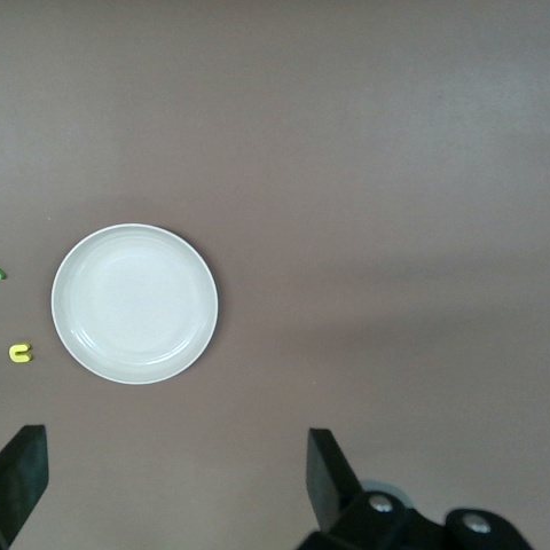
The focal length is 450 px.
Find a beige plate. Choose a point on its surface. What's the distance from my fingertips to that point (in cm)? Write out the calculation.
Where the fingertips would meet: pixel (181, 438), depth ≈ 16.4 cm
Beige plate: pixel (134, 303), depth ≈ 55.0 cm
Forward = object depth − fingertip depth = 55.0 − 16.4 = 38.6 cm
Right of the fingertips ≈ -8.3 cm
Down from the fingertips ≈ -2.7 cm
Total distance = √(forward² + right² + down²) = √(38.6² + (-8.3)² + (-2.7)²) = 39.6 cm
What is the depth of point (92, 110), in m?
0.510
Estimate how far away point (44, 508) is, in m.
0.615
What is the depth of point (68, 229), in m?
0.537
